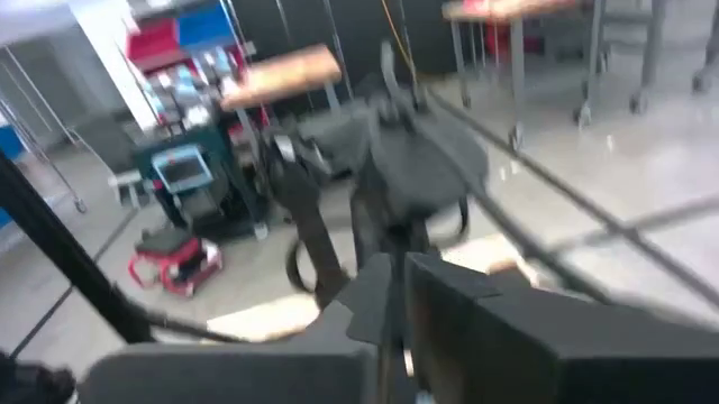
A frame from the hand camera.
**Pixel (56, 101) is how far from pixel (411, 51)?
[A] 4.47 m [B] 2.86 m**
A

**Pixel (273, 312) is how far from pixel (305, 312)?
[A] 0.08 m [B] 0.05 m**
A

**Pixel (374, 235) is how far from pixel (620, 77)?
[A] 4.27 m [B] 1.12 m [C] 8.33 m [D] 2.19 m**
A

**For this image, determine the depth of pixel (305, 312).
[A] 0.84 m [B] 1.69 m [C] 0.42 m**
A

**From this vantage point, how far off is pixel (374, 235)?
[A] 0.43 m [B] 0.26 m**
B

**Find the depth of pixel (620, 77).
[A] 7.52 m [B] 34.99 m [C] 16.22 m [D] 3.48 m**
D

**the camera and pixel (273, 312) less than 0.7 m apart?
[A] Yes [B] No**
B

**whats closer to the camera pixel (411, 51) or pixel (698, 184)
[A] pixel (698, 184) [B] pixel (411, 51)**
A

